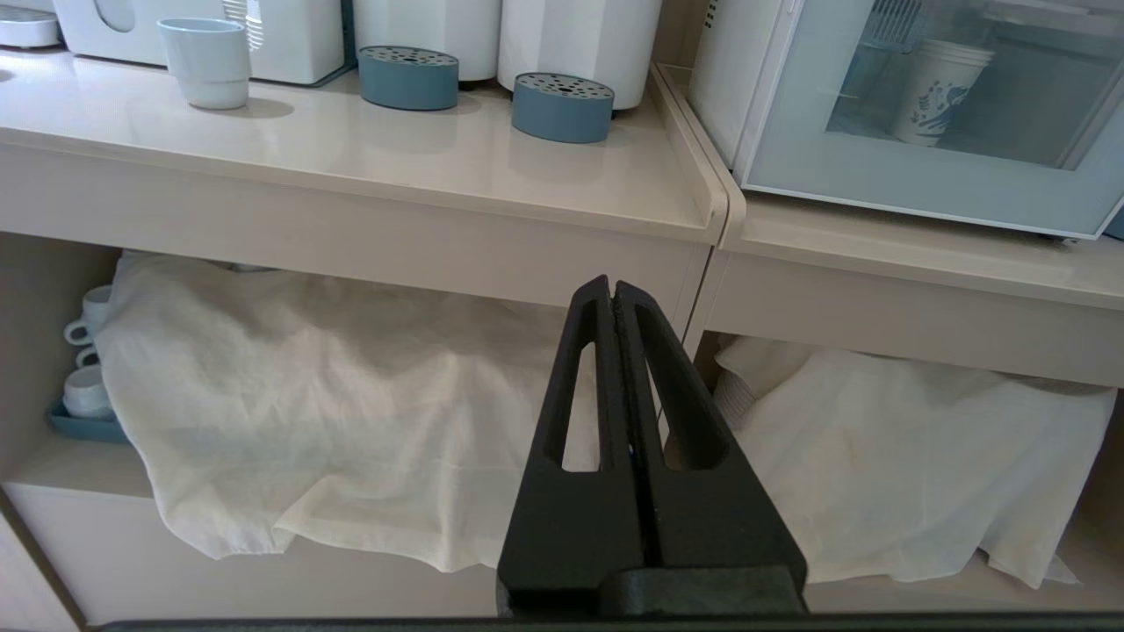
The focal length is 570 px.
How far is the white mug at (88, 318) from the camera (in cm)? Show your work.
Physical span ≈ 10.1 cm
Opposite edges: (73, 344), (108, 285)
Span in the image = √((108 - 73)² + (344 - 285)²) = 69 px
Distance from the camera = focal length · physical span / span in the image = 570 · 10.1 / 69 = 83.4 cm
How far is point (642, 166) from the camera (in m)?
0.622
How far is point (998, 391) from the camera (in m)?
0.727
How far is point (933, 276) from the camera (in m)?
0.514
